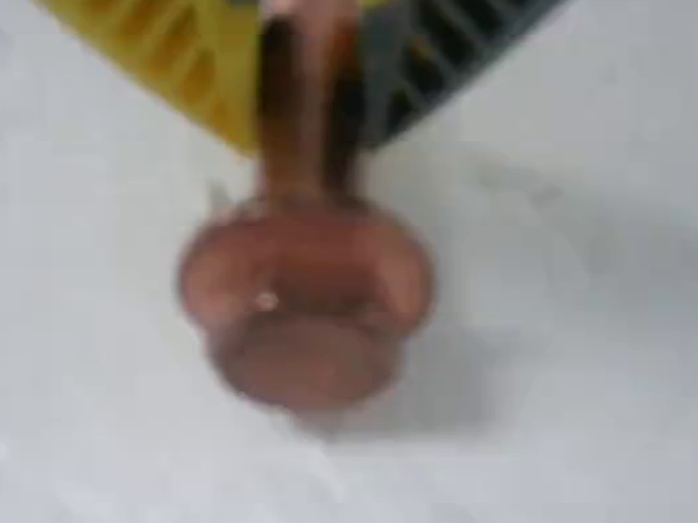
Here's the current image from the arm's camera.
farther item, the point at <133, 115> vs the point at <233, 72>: The point at <133, 115>.
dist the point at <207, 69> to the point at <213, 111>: 0.008 m.
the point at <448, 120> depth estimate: 0.121 m.
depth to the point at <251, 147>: 0.108 m.
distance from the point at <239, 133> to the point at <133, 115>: 0.031 m.
